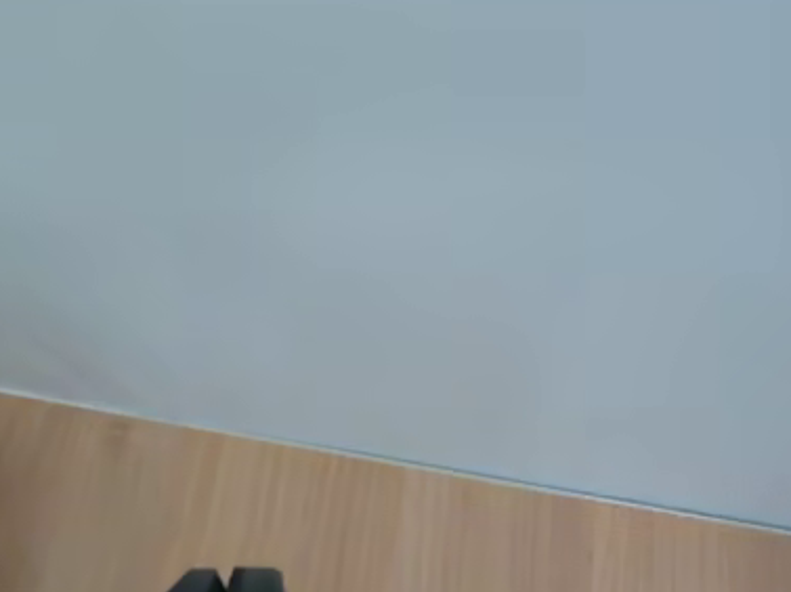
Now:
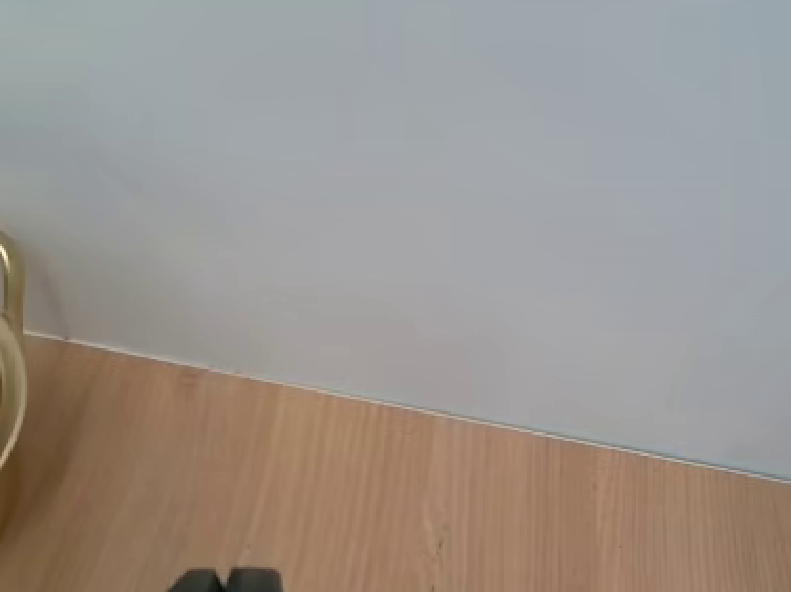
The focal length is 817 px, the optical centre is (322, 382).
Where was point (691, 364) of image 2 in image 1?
[706, 419]
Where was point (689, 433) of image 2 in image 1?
[702, 485]
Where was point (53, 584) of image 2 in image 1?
out of view
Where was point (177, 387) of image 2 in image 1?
[104, 439]
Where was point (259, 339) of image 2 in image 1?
[193, 386]
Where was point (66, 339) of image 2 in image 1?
out of view
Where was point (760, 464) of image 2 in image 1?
[785, 516]
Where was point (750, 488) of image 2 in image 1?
[772, 543]
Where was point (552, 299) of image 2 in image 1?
[536, 351]
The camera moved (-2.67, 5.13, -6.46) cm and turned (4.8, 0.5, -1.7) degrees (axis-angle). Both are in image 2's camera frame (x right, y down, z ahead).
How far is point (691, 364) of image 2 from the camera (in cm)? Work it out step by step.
Match in image 1: (706, 419)
Lens distortion: small
Without the rotation = (706, 419) rotated by (-4.8, -0.5, 1.7) degrees = (698, 499)
Shift in y = 499 - 364 = 135 px
Pixels from centre = 499 - 382 = 117 px
Depth = (focal length * move down - pixels from centre * move ahead) / shift = (817 * 5.13 - 117 * (-6.46)) / 135 = (4191.21 - (-755.82)) / 135 = 4947.03 / 135 = 36.6 cm
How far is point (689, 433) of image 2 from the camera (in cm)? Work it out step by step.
Match in image 1: (702, 485)
Lens distortion: small
Without the rotation = (702, 485) rotated by (-4.8, -0.5, 1.7) degrees = (695, 566)
Shift in y = 566 - 433 = 133 px
Pixels from centre = 566 - 382 = 184 px
Depth = (focal length * move down - pixels from centre * move ahead) / shift = (817 * 5.13 - 184 * (-6.46)) / 133 = (4191.21 - (-1188.64)) / 133 = 5379.85 / 133 = 40.5 cm
